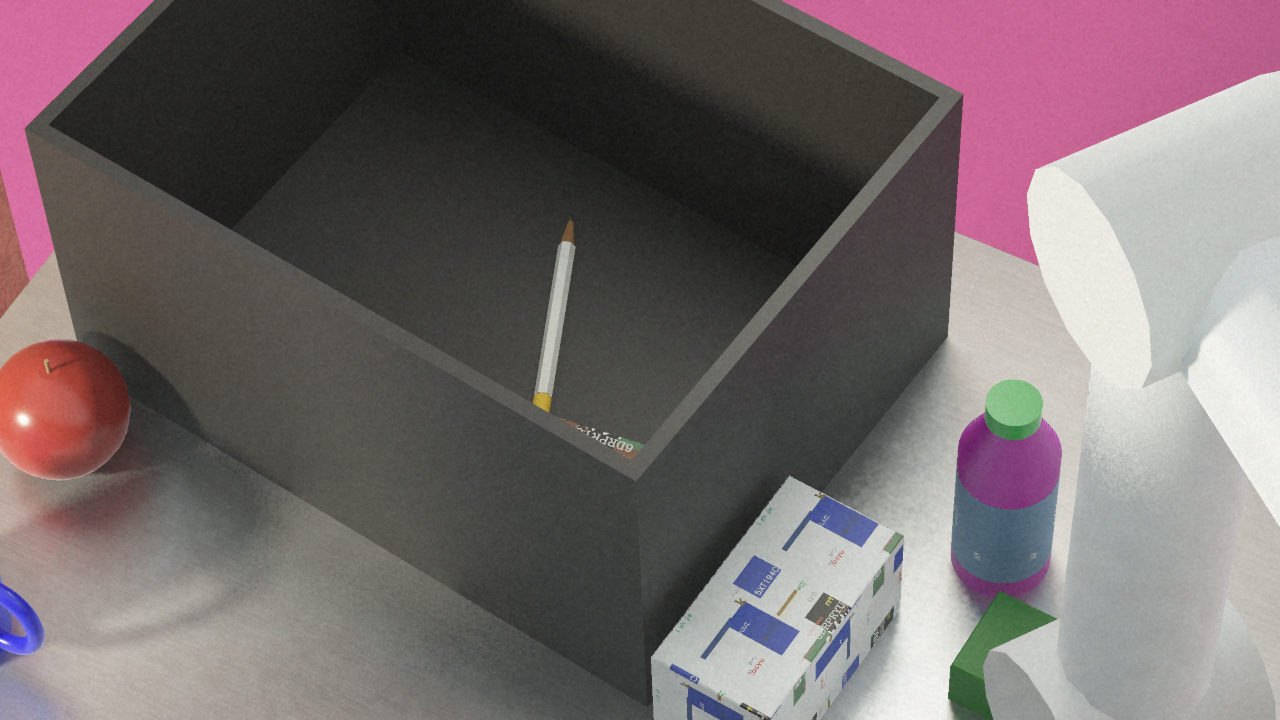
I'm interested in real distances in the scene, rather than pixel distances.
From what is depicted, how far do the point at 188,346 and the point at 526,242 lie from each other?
244mm

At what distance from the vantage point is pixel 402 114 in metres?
2.343

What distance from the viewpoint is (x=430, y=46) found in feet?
7.696

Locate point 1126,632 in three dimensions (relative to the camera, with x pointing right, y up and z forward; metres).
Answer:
(0.220, -0.123, 1.751)

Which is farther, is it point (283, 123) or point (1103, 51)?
point (1103, 51)

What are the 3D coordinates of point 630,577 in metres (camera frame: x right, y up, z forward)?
(-0.005, -0.112, 2.002)

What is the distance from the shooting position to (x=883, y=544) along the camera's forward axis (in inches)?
81.44

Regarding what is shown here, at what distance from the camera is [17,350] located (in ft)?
7.388

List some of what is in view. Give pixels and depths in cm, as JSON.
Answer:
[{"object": "bottle", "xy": [1006, 493], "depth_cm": 205.2}]

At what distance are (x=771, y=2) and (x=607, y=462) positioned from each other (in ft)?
1.023

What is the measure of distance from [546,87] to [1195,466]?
75.0 cm

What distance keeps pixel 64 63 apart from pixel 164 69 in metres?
1.059

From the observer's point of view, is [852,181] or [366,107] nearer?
[852,181]

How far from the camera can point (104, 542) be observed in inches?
85.54

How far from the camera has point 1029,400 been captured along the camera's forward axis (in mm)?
2032

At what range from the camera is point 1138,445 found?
1.633 m

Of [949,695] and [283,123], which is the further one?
[283,123]

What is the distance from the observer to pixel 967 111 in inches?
122.88
